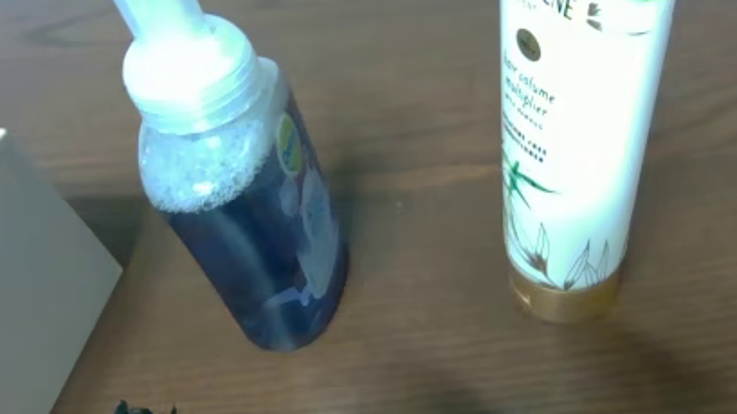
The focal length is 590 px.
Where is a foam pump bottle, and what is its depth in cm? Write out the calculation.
Pixel: (227, 162)
Opposite edges: (139, 154), (292, 99)
Span in pixels = sqrt((292 - 139)**2 + (154 - 99)**2) = 163 px
True span ~ 5.5 cm
Distance from the camera = focal length * true span / span in pixels = 590 * 5.5 / 163 = 19.9 cm
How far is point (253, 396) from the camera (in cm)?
24.4
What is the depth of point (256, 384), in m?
0.25
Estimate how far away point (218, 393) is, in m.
0.25
